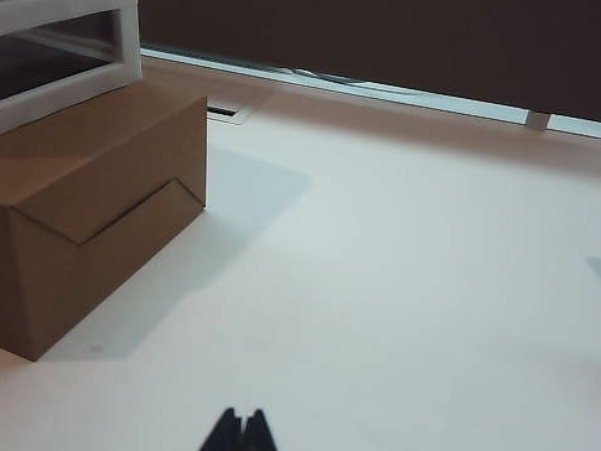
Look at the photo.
nearer to lens (the box @ <45, 217> / the spot at pixel <355, 213>): the box @ <45, 217>
